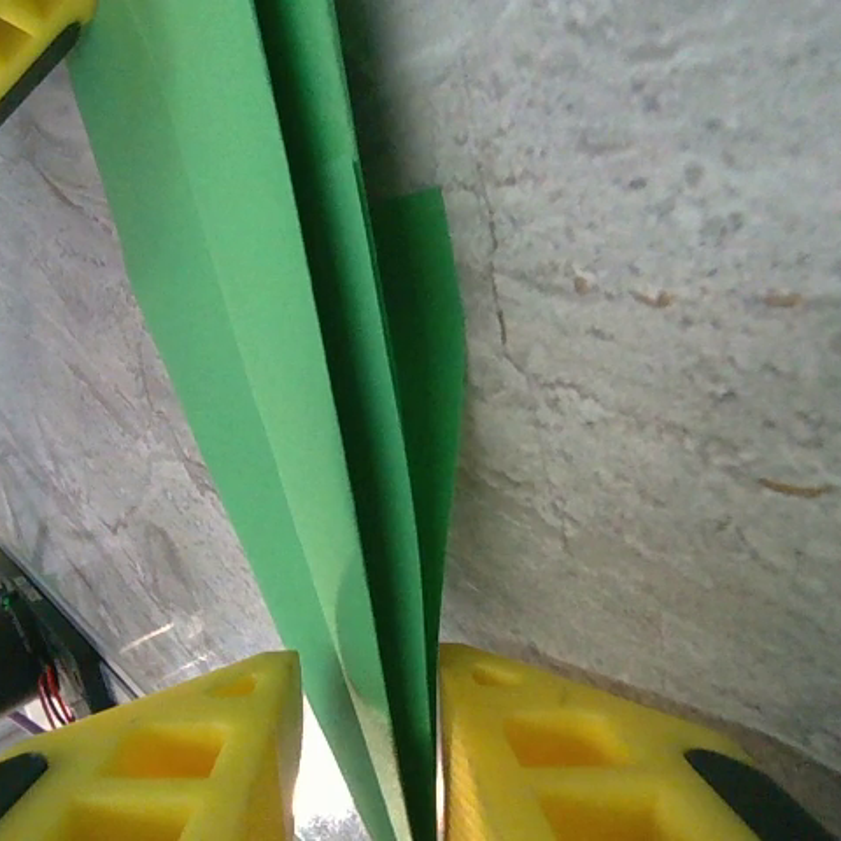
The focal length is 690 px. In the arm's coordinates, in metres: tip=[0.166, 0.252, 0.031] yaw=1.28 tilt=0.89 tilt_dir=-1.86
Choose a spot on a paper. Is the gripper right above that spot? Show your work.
Paper: at (233, 351)
Going straight down, the gripper lands at: (369, 677)
Error right in the image: about -0.050 m
Error up in the image: about 0.032 m
Image right, in the arm's axes = (cos(yaw), sin(yaw)) = (cos(1.28), sin(1.28)) = (0.287, 0.958)
Image up, in the arm's axes = (-sin(yaw), cos(yaw)) = (-0.958, 0.287)
Move = error right * image right + error up * image up = -0.050 * (0.287, 0.958) + 0.032 * (-0.958, 0.287) = (-0.045, -0.039) m
New position = tip + move = (0.166, 0.252) + (-0.045, -0.039) = (0.121, 0.213) m
Distance to move = sqrt((-0.045)^2 + (-0.039)^2) = 0.060 m
Lined up (within 0.02 m)? 0.060 >= 0.02, so no
